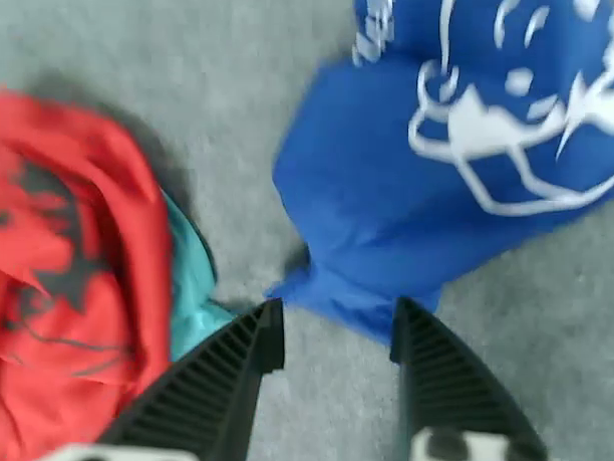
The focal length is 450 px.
Can you tell how much farther the camera is from point x=355, y=369 than from point x=43, y=392? Answer in mm. Don't use digits.
=> thirty-six millimetres
the camera and point x=404, y=152 less than 500 millimetres apart?
=> yes
I want to know how far point x=195, y=20 is from the camera. Answer in mm. Don't use digits.
=> two hundred sixty-seven millimetres
Distance of point x=524, y=68 from the lens? Answer in mm. Don't use digits.
=> two hundred millimetres
What's the z-distance of point x=161, y=296 from the camera? Answer in mm. Don't use digits.
=> two hundred thirty-two millimetres
Find the distance between point x=550, y=275 and the camera. Answer in mm. Don't use digits.
=> two hundred fifty-one millimetres
